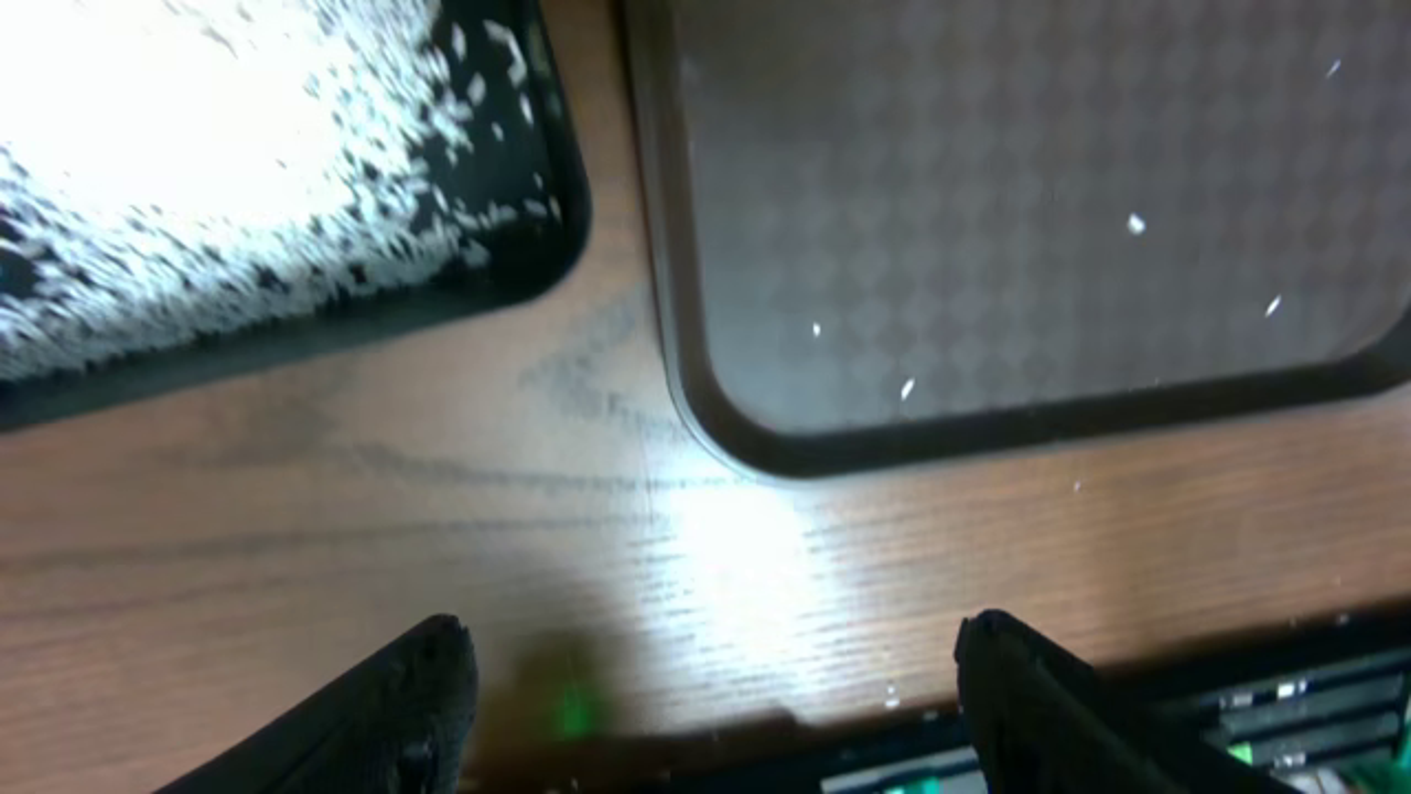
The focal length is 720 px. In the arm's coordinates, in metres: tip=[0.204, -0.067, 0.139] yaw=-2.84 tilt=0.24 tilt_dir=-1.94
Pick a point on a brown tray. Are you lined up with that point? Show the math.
Brown tray: pixel (1030, 230)
Going straight down, the gripper lands at: (643, 381)
Gap right in the picture: about 0.127 m
Gap up in the picture: about 0.049 m
Picture right, in the arm's axes = (cos(yaw), sin(yaw)) = (cos(-2.84), sin(-2.84)) = (-0.955, -0.297)
Picture up, in the arm's axes = (-sin(yaw), cos(yaw)) = (0.297, -0.955)
Move = gap right * picture right + gap up * picture up = 0.127 * (-0.955, -0.297) + 0.049 * (0.297, -0.955) = (-0.107, -0.085) m
Target = tip + move = (0.204, -0.067) + (-0.107, -0.085) = (0.097, -0.152) m
Length of the move = sqrt((-0.107)^2 + (-0.085)^2) = 0.137 m
Lined up (within 0.02 m)? 0.137 >= 0.02, so no
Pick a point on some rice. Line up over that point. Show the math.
Rice: pixel (203, 219)
Going straight down, the gripper lands at: (643, 381)
Gap right in the picture: about -0.123 m
Gap up in the picture: about 0.052 m
Picture right, in the arm's axes = (cos(yaw), sin(yaw)) = (cos(-2.84), sin(-2.84)) = (-0.955, -0.297)
Picture up, in the arm's axes = (-sin(yaw), cos(yaw)) = (0.297, -0.955)
Move = gap right * picture right + gap up * picture up = -0.123 * (-0.955, -0.297) + 0.052 * (0.297, -0.955) = (0.133, -0.013) m
Target = tip + move = (0.204, -0.067) + (0.133, -0.013) = (0.337, -0.080) m
Length of the move = sqrt(0.133^2 + (-0.013)^2) = 0.134 m
Lined up to begin with (within 0.02 m)? 0.134 >= 0.02, so no
